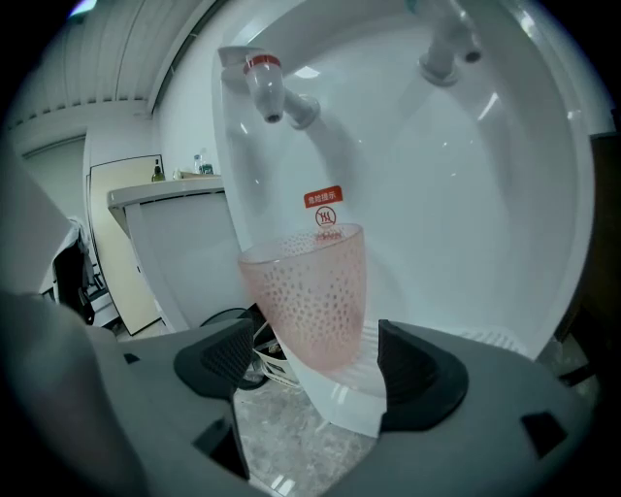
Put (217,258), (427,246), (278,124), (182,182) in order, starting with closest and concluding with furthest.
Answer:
(427,246) → (278,124) → (182,182) → (217,258)

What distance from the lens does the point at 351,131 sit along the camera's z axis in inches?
3.40

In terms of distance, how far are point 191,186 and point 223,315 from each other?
0.52m

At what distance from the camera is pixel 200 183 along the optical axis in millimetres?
449

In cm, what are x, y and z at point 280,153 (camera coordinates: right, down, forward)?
(-2.8, -8.7, 12.0)

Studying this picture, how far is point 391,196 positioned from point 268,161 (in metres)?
0.12

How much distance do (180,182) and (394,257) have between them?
63.3 centimetres

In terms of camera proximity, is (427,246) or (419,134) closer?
(419,134)

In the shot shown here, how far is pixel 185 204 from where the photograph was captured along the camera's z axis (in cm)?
42.4

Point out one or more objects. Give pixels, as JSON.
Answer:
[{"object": "pink dotted translucent cup", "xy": [309, 296]}, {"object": "red-capped tap", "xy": [263, 82]}]

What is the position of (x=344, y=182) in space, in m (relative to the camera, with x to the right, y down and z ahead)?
(0.025, -0.049, 0.103)

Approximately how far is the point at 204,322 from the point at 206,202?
478 millimetres

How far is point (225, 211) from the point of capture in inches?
22.47

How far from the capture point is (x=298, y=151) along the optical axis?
0.369 feet

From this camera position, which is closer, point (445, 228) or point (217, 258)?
point (445, 228)

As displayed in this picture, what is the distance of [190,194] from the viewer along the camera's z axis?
43.9 centimetres

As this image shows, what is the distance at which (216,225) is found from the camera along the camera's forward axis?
53.9 cm

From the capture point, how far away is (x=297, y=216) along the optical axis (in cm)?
13.3
